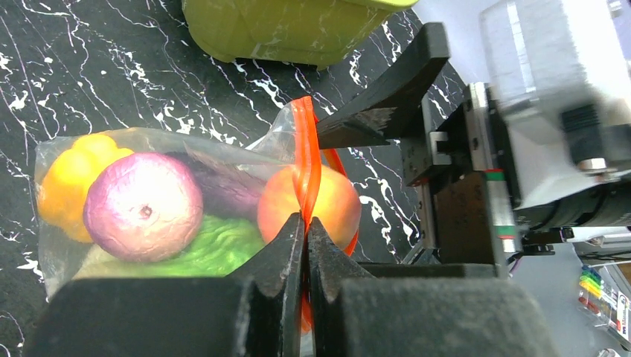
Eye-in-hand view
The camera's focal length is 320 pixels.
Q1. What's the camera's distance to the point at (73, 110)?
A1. about 32.6 centimetres

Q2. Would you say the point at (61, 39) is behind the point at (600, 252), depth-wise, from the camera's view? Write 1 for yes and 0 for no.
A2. 0

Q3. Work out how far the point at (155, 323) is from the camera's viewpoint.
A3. about 3.2 centimetres

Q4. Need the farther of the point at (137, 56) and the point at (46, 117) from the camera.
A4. the point at (137, 56)

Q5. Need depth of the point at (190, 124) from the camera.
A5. about 37.8 centimetres

